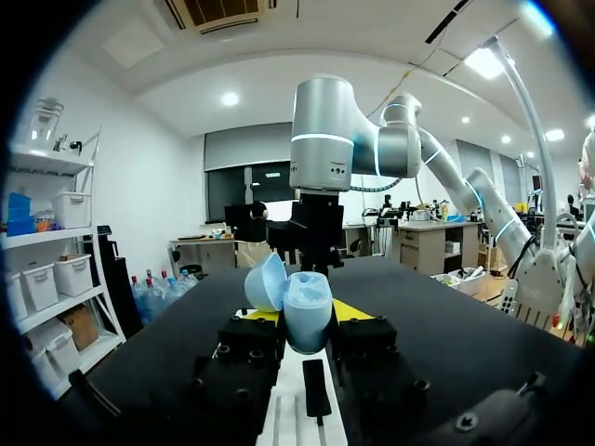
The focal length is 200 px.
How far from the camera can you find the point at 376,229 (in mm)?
2543

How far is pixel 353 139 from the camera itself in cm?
26.7

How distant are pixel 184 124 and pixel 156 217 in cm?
146.7

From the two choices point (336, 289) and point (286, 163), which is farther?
point (286, 163)

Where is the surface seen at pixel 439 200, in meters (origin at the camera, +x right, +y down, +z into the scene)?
(2.198, -0.443, 2.692)

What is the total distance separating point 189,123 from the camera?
7.356 feet

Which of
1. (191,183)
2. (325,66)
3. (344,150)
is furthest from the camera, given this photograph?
(191,183)

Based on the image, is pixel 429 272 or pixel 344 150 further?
pixel 429 272

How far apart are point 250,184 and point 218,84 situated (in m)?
1.665

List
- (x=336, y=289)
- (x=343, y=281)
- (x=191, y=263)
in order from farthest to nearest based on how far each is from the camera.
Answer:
(x=191, y=263) → (x=343, y=281) → (x=336, y=289)

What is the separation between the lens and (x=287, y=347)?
239 millimetres

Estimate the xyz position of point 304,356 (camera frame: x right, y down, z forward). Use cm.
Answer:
(-0.3, 17.1, 21.8)

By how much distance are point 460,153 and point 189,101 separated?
4666mm

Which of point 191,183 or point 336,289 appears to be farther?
point 191,183

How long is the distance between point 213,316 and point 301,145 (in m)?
0.357

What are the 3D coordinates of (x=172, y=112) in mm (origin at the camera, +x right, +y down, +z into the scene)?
(-1806, -1536, 1836)

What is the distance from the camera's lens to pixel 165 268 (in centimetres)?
199.0

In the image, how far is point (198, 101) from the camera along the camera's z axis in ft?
5.940

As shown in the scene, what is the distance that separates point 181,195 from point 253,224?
1.558 meters

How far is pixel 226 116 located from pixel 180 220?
5.479 ft

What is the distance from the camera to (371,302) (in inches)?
14.66

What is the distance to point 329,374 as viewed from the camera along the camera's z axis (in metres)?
0.182

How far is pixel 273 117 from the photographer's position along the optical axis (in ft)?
8.564
